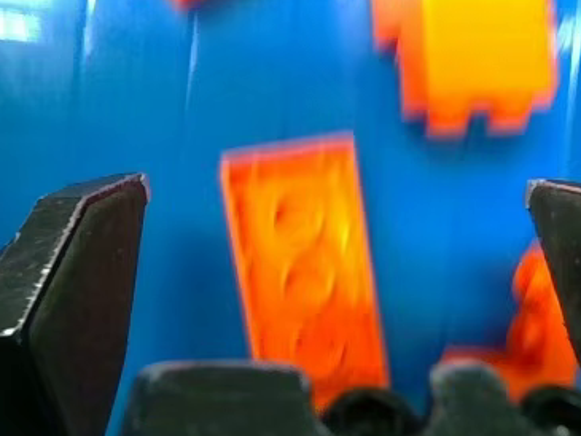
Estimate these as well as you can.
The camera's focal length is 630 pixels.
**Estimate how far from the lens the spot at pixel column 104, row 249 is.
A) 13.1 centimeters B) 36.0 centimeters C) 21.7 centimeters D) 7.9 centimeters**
D)

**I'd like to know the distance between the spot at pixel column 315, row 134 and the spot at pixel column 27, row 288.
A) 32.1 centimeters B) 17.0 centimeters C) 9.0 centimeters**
C)

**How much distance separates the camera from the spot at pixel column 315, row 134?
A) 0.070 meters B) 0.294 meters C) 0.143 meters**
C)

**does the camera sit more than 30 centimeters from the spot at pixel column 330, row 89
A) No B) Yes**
A)

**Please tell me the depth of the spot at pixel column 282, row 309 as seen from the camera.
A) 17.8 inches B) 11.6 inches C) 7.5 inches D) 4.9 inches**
D)

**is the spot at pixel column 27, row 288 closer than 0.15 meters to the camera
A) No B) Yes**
B)

